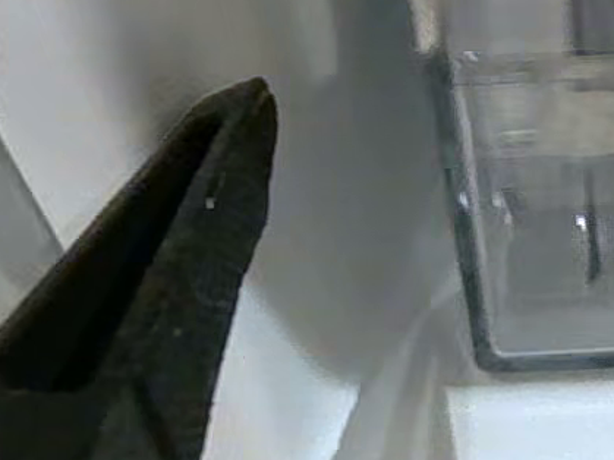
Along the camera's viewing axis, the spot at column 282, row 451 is 6.8 inches out.
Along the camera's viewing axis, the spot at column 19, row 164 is 4.7 inches out.
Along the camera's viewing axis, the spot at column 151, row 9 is 4.5 inches out.
